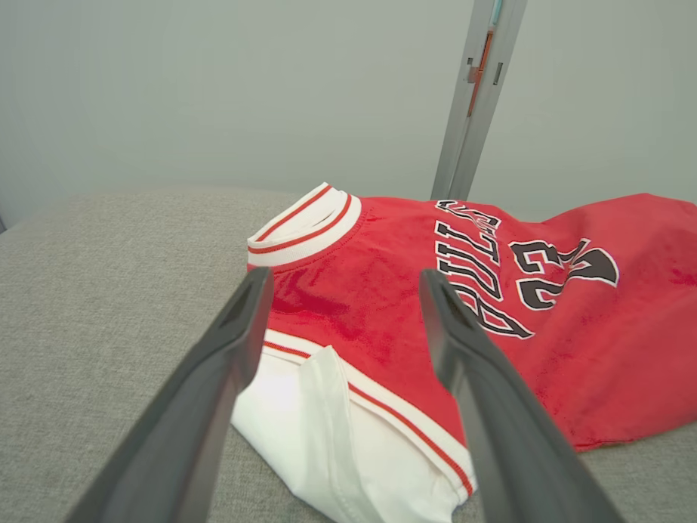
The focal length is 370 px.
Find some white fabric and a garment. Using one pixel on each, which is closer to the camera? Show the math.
White fabric: pixel (343, 458), depth ≈ 15.4 cm
Garment: pixel (615, 316), depth ≈ 23.6 cm
Compare the depths: 15.4 < 23.6
Closer: white fabric
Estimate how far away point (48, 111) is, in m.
0.678
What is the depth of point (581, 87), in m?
0.607
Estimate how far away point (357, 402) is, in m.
0.194
